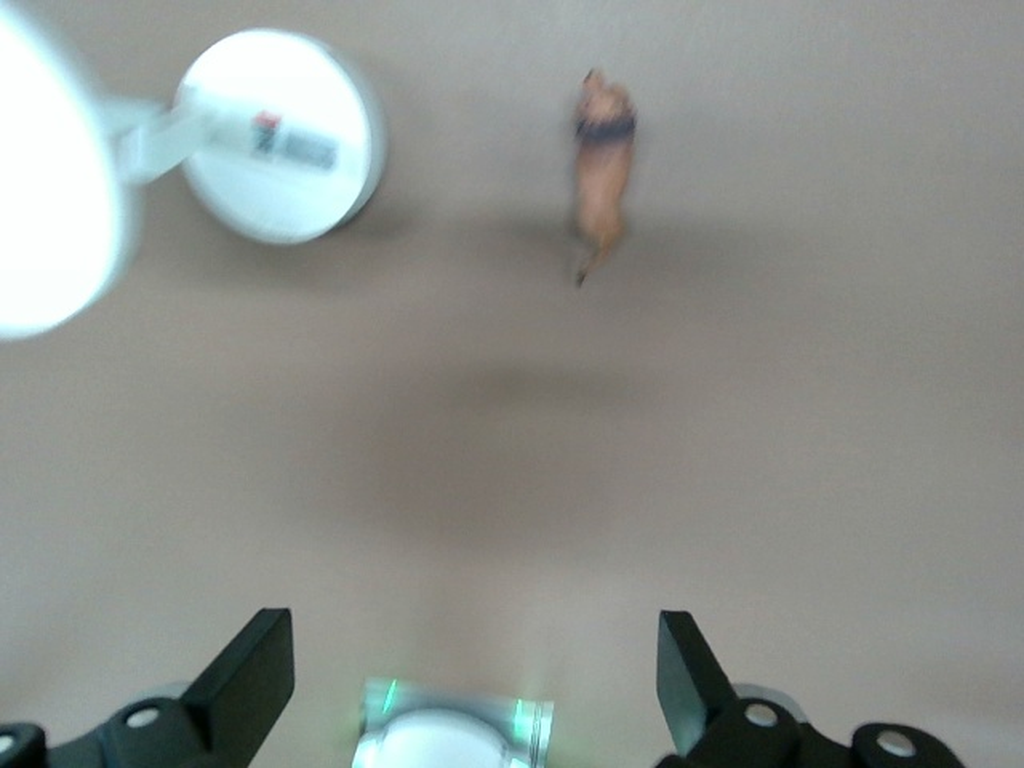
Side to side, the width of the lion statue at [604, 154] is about 3.1 centimeters.
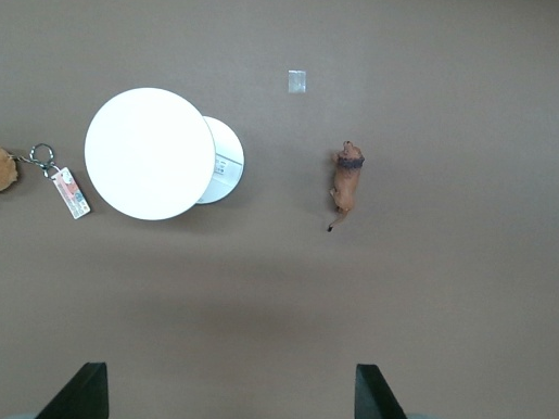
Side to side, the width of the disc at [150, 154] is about 11.4 centimeters.
